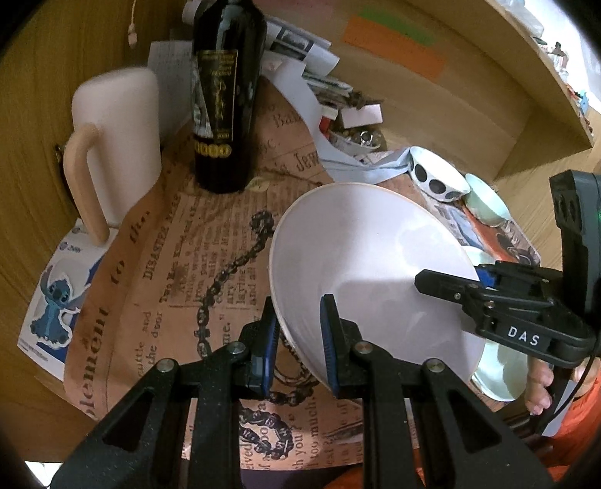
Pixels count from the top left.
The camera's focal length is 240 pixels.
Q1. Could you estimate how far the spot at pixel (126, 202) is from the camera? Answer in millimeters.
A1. 162 millimeters

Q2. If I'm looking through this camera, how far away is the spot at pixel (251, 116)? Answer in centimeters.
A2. 22.1 centimeters

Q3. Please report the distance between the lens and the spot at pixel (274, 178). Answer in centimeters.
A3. 27.8 centimeters

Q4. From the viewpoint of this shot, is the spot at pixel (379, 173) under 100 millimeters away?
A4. no

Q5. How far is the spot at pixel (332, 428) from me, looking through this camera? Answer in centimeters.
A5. 11.7 centimeters

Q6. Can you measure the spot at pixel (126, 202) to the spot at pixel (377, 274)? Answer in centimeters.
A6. 22.1 centimeters

